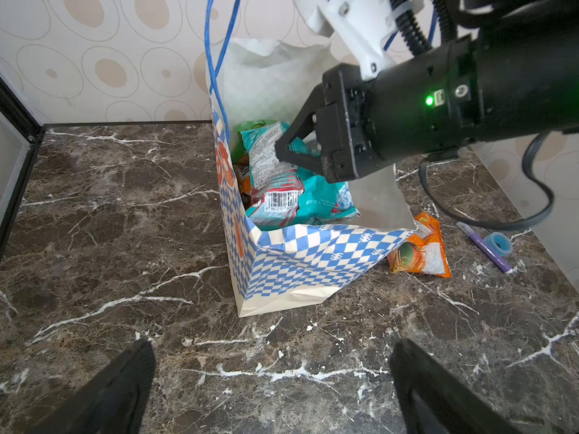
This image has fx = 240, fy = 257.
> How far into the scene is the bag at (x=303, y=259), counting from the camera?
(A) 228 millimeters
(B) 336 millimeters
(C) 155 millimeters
(A) 228 millimeters
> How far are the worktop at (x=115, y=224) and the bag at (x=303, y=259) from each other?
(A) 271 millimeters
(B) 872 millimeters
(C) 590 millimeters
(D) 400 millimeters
(D) 400 millimeters
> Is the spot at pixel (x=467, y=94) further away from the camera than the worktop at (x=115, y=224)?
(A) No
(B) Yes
(A) No
